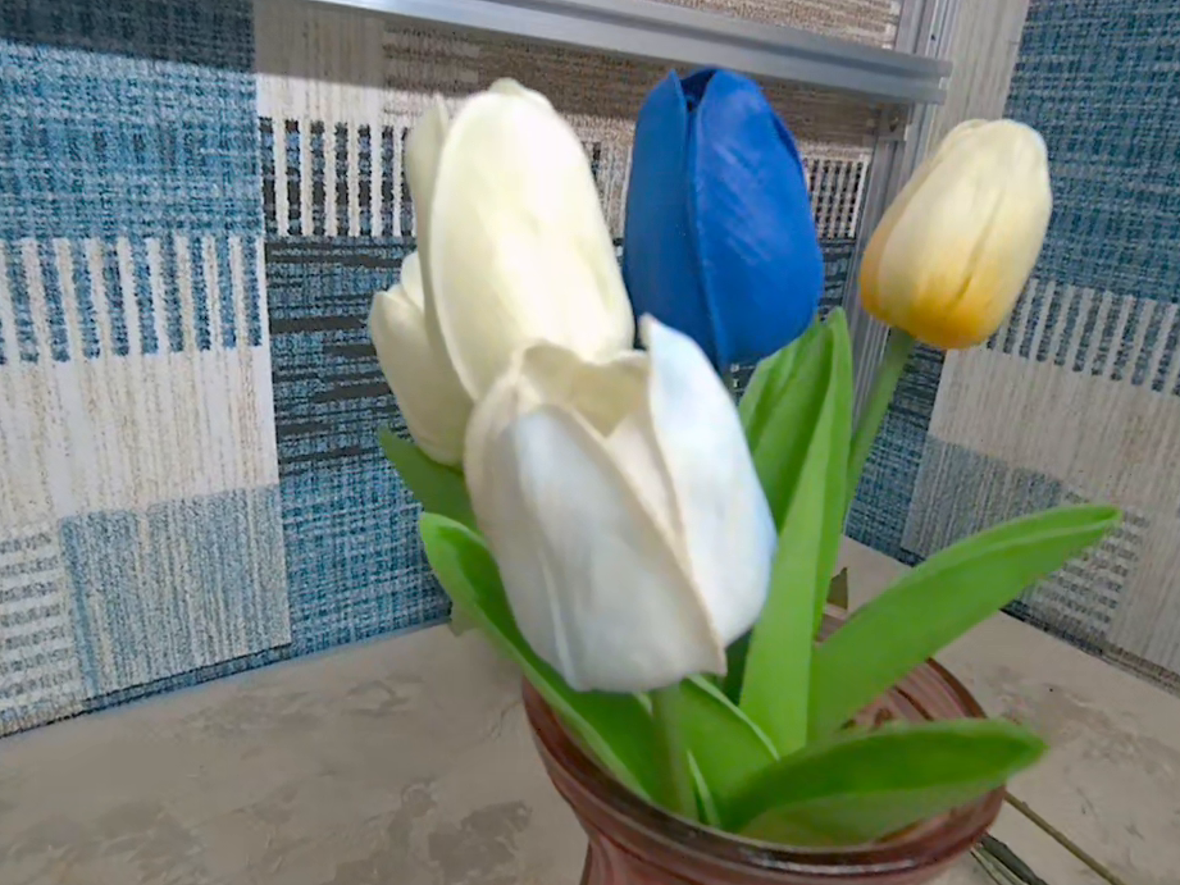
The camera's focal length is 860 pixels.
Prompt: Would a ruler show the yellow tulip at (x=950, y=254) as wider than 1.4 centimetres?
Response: Yes.

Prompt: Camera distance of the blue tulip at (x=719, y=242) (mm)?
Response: About 129 millimetres.

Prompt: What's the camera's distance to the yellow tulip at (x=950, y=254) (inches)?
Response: About 6.9 inches.

